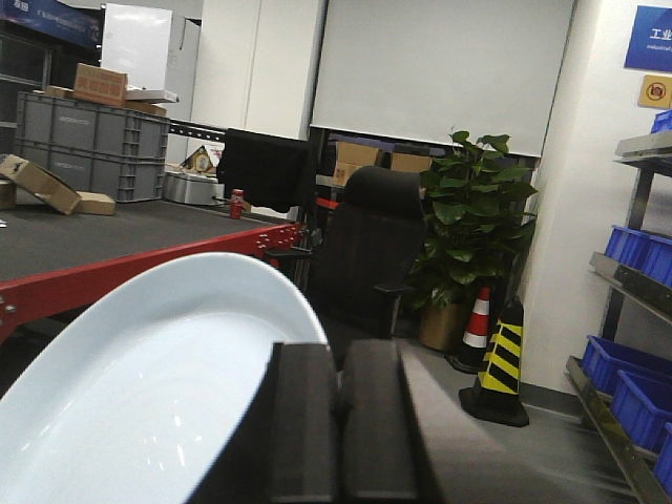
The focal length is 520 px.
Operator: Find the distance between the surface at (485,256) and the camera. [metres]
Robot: 2.983 m
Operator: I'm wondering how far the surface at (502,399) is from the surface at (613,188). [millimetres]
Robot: 1149 mm
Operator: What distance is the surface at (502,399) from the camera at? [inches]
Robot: 99.8 in
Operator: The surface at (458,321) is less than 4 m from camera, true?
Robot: yes
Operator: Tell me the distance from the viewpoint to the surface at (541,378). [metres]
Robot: 2.680 m
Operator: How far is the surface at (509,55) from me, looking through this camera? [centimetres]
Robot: 354.7 cm
